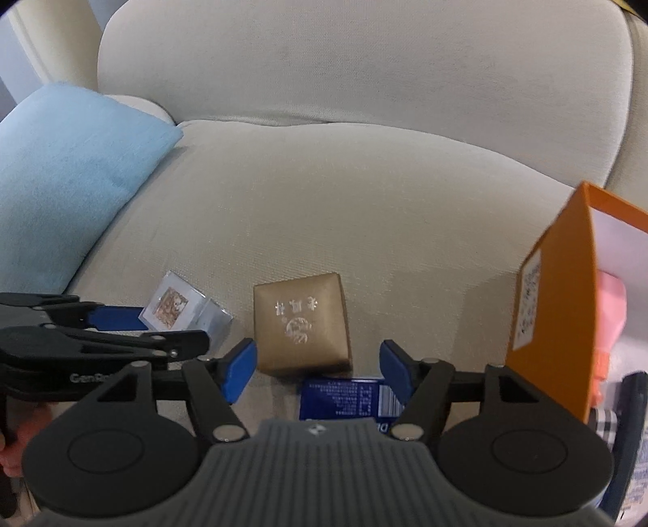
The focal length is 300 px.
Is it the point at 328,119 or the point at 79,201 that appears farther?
the point at 328,119

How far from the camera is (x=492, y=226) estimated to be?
0.831 feet

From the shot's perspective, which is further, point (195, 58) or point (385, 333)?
point (195, 58)

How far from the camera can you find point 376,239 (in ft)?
0.878

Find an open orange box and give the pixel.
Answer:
[555, 308]

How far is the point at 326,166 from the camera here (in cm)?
32.9

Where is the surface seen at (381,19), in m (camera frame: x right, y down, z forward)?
(0.084, -0.311, 0.269)

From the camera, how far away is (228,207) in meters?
0.323

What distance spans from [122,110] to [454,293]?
46.6 centimetres

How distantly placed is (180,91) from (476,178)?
49.3 cm

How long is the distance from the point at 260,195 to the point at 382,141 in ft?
0.539

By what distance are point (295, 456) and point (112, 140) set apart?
421mm

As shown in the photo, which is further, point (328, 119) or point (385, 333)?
point (328, 119)

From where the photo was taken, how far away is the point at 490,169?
29.3 centimetres

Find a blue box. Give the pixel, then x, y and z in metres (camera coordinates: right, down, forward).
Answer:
(344,397), at (0.020, 0.080, 0.177)

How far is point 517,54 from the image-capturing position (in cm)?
22.7

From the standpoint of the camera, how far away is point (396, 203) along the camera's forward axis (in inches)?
11.23

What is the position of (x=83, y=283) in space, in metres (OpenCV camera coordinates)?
(-0.308, 0.017, 0.315)

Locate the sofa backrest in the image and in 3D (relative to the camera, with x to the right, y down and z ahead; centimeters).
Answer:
[365, 61], at (6.7, -27.1, 31.7)

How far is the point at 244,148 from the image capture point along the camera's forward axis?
1.236 feet
